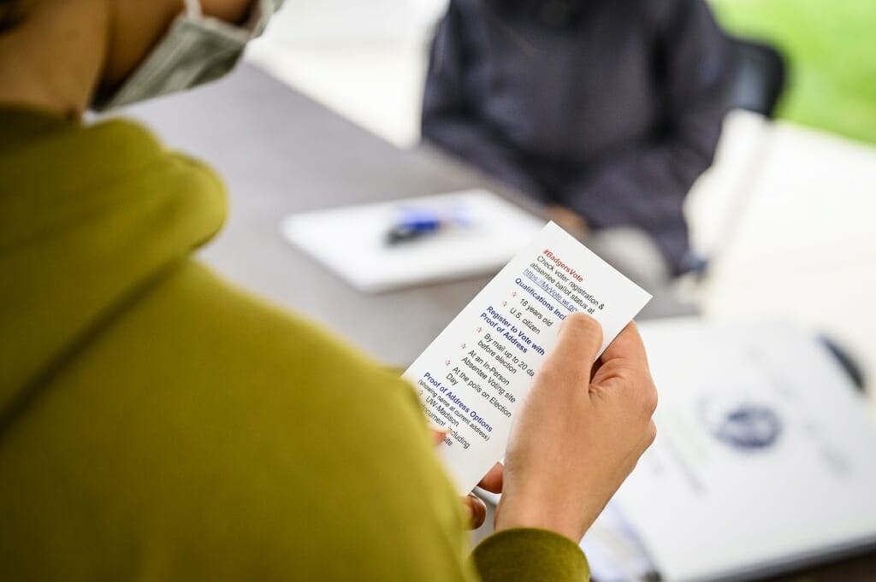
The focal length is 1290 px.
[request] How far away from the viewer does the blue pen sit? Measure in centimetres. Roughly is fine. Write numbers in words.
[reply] One hundred twenty-three centimetres.
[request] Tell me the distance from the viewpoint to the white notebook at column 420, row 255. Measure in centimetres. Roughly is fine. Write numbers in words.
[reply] One hundred nineteen centimetres.
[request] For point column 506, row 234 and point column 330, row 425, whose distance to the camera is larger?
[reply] Point column 506, row 234.
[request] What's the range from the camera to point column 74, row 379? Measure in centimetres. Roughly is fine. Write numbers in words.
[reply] Sixty centimetres.
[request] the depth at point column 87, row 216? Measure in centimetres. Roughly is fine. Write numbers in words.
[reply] Sixty-two centimetres.
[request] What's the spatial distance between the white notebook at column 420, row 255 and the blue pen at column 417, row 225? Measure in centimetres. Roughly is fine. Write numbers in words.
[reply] Five centimetres.
